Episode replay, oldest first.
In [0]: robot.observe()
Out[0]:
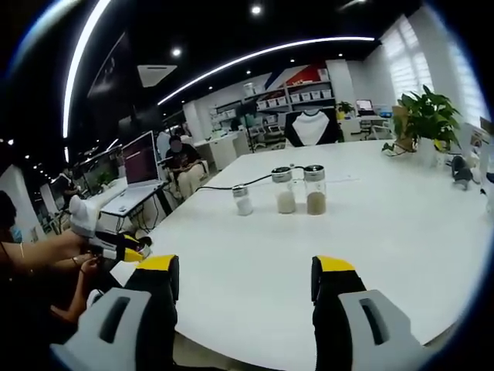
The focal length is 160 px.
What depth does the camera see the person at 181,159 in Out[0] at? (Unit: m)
Roughly 2.30 m from the viewpoint.

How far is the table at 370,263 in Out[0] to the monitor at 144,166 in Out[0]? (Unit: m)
The distance is about 0.90 m.

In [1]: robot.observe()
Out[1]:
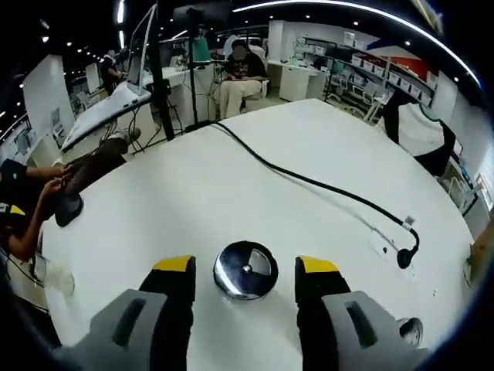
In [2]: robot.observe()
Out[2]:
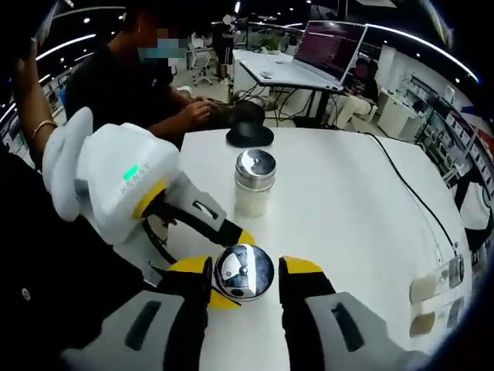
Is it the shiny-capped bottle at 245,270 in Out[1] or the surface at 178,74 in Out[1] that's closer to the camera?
Should be the shiny-capped bottle at 245,270 in Out[1].

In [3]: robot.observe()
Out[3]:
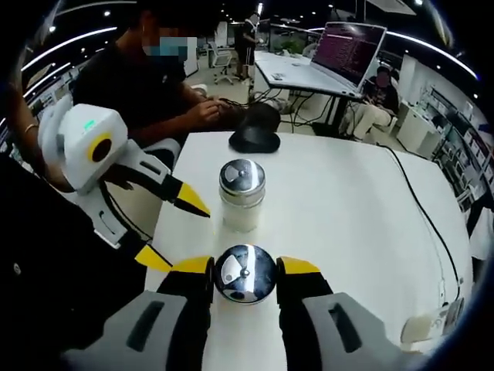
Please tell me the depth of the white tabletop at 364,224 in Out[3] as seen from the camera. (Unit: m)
About 0.21 m.

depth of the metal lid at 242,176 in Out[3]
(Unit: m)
0.15 m from the camera.

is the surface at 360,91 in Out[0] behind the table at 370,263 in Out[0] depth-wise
yes

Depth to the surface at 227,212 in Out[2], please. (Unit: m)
The camera is 0.23 m from the surface at 227,212 in Out[2].

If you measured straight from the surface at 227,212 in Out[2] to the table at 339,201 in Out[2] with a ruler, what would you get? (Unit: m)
It's about 0.20 m.

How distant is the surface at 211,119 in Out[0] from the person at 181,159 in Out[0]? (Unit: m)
3.84 m

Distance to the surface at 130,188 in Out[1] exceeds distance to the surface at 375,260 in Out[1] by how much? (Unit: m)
Roughly 0.08 m farther from the camera.

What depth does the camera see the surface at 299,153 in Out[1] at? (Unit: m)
It's roughly 0.34 m from the lens.

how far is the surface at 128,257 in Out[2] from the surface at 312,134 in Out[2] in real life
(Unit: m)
About 0.44 m, straight-line.

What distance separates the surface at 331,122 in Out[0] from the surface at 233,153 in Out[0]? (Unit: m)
I get 2.92 m.

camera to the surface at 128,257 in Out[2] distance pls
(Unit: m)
About 0.09 m.

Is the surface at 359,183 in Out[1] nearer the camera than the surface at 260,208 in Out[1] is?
no

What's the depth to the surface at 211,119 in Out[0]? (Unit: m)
About 5.56 m from the camera.

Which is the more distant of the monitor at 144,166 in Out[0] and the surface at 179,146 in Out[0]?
I'd go with the surface at 179,146 in Out[0].

